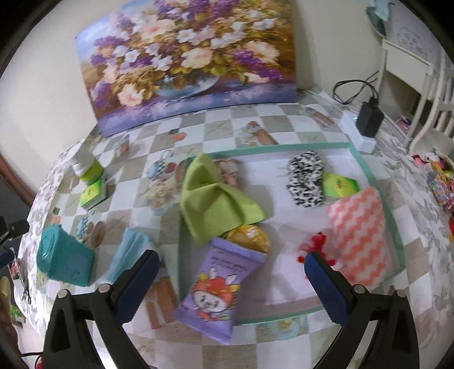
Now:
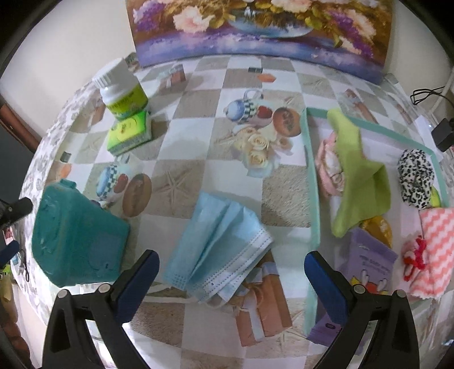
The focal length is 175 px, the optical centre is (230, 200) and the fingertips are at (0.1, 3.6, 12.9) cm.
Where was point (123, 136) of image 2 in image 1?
[89, 197]
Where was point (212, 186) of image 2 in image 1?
[134, 224]
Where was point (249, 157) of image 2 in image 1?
[155, 202]
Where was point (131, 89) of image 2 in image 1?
[90, 165]
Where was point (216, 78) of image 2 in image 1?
[147, 145]
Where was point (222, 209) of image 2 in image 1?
[132, 236]
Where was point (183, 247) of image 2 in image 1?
[113, 259]
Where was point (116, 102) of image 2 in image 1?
[82, 174]
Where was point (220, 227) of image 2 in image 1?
[130, 247]
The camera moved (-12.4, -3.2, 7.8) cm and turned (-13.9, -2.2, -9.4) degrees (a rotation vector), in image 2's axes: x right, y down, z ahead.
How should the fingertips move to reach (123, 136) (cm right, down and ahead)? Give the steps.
Match in image 1: (89, 197)
Lens distortion: too large to triangulate
Depth by eye ≈ 18.2 cm
Right of the camera ≈ -13.7 cm
Down from the camera ≈ -8.1 cm
From the fingertips = (right, down, depth) - fingertips = (-13.7, -8.1, 18.2) - (0.1, 3.6, 12.9) = (-13.8, -11.7, 5.3) cm
Between the fingers? no
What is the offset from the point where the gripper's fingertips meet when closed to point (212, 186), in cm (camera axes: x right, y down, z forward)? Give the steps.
Match in image 1: (134, 224)
Lens distortion: too large to triangulate
Depth by eye ≈ 17.4 cm
Right of the camera = (x - centre x) × depth / focal length = (212 - 230) × 17.4 / 175 = -1.8 cm
Down from the camera = (y - centre y) × depth / focal length = (186 - 200) × 17.4 / 175 = -1.4 cm
From the fingertips = (right, down, depth) - fingertips = (-1.8, -1.4, 17.4) - (0.1, 3.6, 12.9) = (-1.9, -5.0, 4.5) cm
Between the fingers? no
